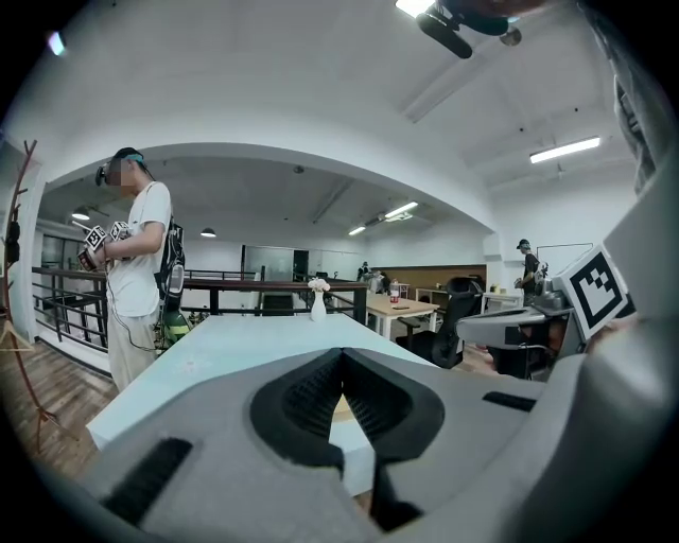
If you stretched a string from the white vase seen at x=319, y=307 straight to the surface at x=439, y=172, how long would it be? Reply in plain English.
About 2.56 meters apart.
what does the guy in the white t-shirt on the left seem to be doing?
handling devices with marker patterns on them
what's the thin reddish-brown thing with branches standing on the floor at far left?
It looks like a wooden coat rack.
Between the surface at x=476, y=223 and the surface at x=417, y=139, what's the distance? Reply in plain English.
Close to 1.94 meters.
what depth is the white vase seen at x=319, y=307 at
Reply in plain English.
Depth: 1.05 meters.
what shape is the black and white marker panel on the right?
square, tilted
